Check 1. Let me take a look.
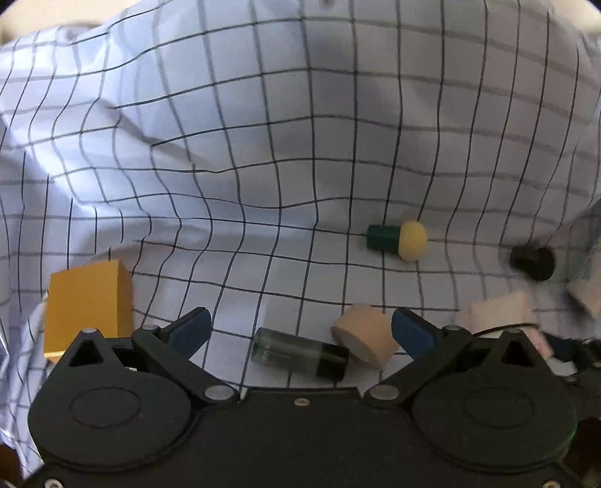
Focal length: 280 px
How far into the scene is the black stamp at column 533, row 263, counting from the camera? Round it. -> approximately 21 centimetres
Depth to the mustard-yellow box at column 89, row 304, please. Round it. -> approximately 17 centimetres
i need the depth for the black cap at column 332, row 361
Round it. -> approximately 17 centimetres
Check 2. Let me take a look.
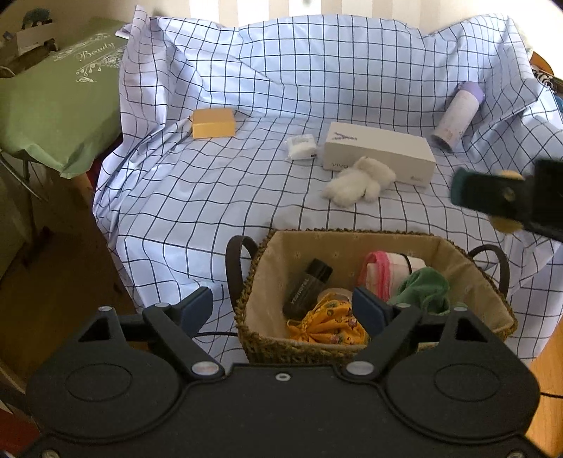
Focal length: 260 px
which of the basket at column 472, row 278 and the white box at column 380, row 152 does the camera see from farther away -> the white box
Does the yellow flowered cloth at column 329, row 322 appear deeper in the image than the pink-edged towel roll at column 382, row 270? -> no
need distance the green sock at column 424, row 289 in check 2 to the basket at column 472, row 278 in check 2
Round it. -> approximately 8 centimetres
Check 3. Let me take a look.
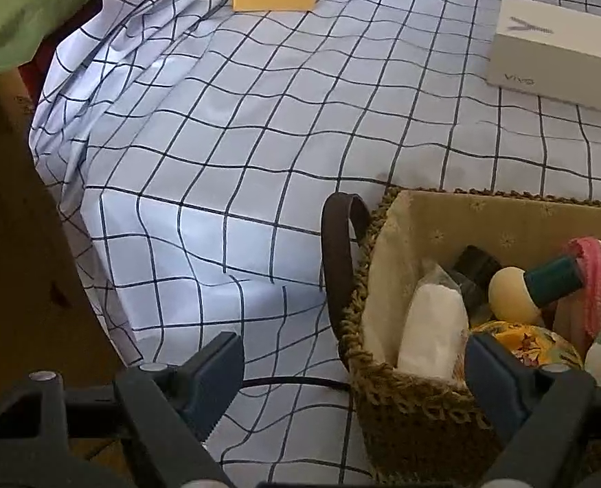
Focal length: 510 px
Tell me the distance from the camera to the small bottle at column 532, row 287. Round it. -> approximately 26 centimetres
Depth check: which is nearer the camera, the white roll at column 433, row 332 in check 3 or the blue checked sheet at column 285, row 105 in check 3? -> the white roll
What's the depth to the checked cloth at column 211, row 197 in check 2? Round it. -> approximately 35 centimetres
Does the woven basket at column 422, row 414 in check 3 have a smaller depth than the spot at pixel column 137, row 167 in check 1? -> yes
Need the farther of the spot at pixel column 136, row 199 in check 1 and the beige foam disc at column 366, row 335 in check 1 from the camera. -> the spot at pixel column 136, row 199 in check 1
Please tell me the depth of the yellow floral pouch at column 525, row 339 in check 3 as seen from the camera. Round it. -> approximately 23 centimetres
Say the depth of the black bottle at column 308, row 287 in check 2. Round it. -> approximately 27 centimetres
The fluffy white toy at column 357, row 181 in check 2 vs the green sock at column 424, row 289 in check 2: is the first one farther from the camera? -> yes
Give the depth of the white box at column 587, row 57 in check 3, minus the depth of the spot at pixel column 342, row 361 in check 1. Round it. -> 16 centimetres
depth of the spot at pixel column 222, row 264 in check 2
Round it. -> approximately 30 centimetres
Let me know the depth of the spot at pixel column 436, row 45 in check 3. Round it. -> approximately 43 centimetres
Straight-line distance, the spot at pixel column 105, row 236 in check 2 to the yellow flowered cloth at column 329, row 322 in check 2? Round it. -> approximately 42 centimetres
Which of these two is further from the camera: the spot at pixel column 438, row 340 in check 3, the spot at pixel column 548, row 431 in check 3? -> the spot at pixel column 438, row 340 in check 3
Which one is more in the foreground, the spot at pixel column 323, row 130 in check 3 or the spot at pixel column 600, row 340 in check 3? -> the spot at pixel column 600, row 340 in check 3
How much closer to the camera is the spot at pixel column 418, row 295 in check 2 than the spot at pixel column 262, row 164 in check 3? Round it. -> 15 centimetres
